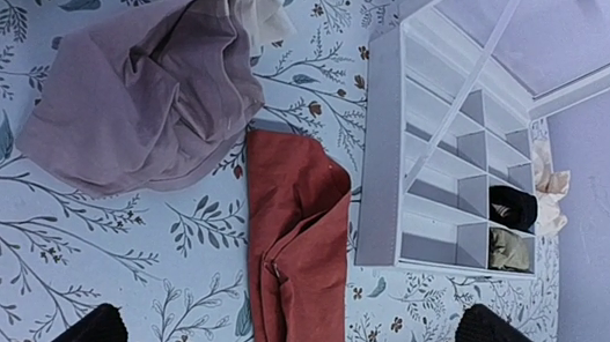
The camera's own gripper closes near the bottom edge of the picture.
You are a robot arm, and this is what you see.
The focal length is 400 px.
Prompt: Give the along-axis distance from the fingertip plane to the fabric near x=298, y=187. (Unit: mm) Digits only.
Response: 200

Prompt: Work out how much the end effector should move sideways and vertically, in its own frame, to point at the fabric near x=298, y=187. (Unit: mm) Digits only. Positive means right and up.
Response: 5, -86

